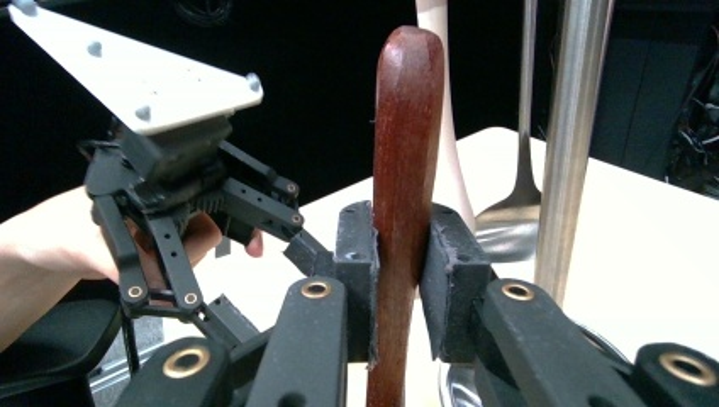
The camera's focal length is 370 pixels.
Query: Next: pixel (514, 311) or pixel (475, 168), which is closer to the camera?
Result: pixel (514, 311)
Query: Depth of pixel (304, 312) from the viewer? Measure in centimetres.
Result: 7 cm
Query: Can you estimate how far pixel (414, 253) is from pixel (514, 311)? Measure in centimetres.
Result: 3 cm
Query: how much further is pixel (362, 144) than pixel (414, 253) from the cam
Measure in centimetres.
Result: 114 cm
